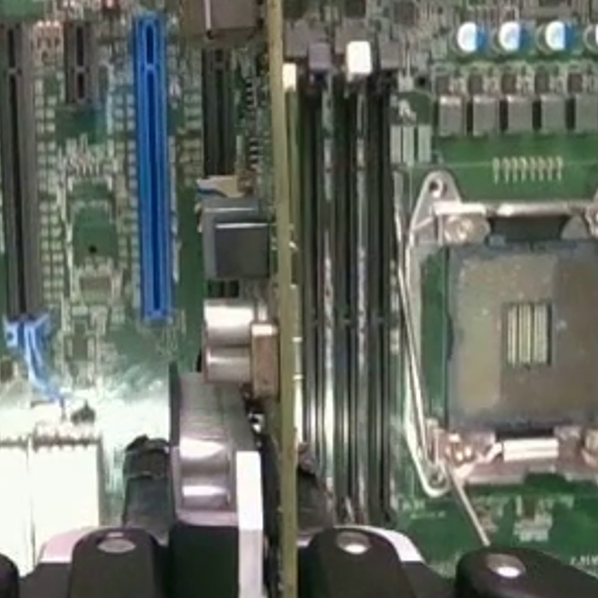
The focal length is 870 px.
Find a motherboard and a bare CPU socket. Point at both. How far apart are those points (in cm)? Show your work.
Motherboard: pixel (526, 1), depth ~ 26.0 cm
Bare CPU socket: pixel (535, 331), depth ~ 26.9 cm
Difference in the image plane ~ 10.2 cm
Depth difference = 26.9 - 26.0 = 0.9 cm
Total distance = sqrt(difference in the image plane**2 + depth difference**2) = sqrt(10.2**2 + 0.9**2) = 10.2 cm
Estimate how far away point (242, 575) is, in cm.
10.9
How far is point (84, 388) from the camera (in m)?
0.27
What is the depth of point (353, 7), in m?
0.26
